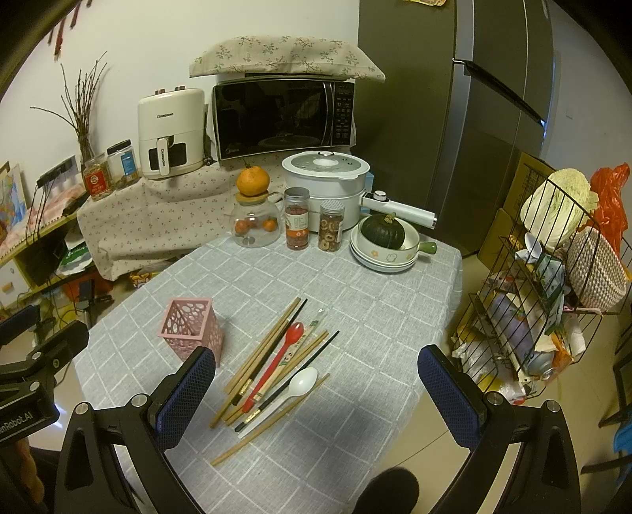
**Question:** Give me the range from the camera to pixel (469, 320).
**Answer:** 58.9 cm.

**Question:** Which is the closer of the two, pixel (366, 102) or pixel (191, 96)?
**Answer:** Pixel (191, 96).

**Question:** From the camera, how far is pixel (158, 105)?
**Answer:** 46.0 cm.

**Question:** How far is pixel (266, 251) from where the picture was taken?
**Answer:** 59.1 cm.

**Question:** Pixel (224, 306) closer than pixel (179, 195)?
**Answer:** Yes.

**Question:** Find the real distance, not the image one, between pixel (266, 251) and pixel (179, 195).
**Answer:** 38.7 cm.

